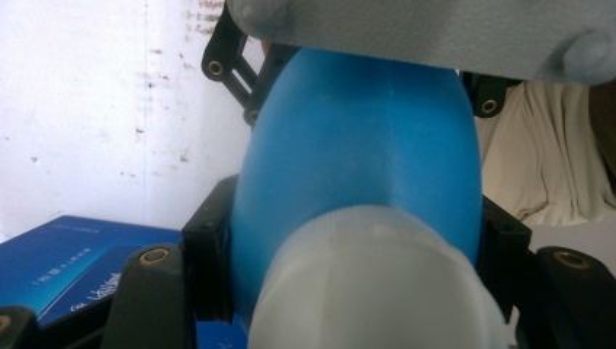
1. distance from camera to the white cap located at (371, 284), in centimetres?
roughly 5.0 cm
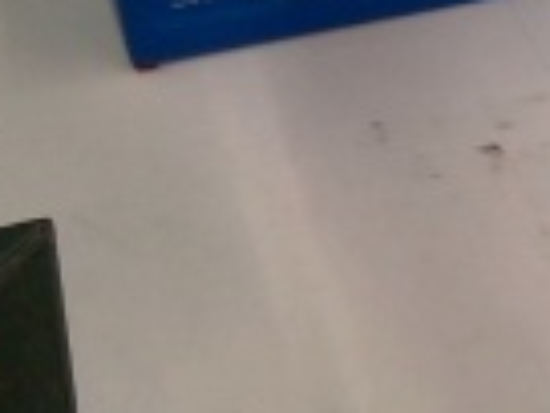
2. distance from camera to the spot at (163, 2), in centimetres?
roughly 32.4 cm
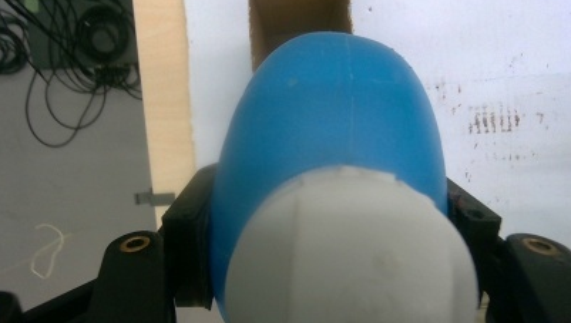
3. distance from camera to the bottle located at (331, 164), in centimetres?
roughly 6.6 cm
